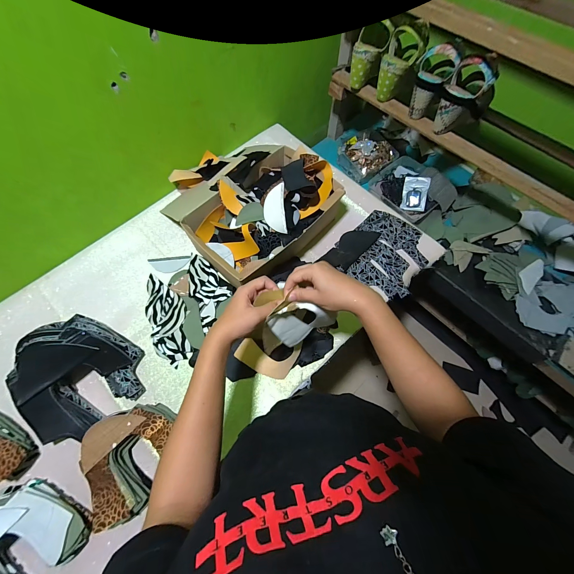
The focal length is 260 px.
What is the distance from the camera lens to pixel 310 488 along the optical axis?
0.606ft

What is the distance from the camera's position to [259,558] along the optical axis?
14.9cm

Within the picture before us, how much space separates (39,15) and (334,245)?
24.07 inches

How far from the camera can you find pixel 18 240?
1.844 ft

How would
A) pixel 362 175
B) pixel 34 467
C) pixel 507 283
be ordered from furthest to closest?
pixel 362 175 > pixel 507 283 > pixel 34 467

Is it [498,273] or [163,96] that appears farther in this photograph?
[498,273]

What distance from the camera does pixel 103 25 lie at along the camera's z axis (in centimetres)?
40.8

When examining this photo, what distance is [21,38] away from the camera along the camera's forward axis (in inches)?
14.48

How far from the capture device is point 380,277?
2.005 feet

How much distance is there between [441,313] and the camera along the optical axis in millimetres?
1104

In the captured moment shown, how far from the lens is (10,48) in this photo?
367 millimetres

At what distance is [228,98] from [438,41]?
48.8 centimetres

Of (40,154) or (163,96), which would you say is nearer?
(40,154)

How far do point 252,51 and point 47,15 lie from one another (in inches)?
15.11

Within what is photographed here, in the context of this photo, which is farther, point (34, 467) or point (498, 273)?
point (498, 273)

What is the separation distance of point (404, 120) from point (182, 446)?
81.7 cm

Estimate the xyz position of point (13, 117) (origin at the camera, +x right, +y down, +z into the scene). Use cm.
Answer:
(-44.2, -27.5, 42.1)

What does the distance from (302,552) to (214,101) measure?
30.56 inches

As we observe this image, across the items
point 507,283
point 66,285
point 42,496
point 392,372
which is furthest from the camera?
point 507,283

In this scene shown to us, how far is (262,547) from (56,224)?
0.725 meters

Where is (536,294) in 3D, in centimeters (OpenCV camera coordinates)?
(67.2, 2.1, 70.2)

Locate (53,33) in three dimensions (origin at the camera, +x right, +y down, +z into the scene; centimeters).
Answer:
(-34.5, -37.5, 38.5)

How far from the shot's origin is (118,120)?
51.4cm
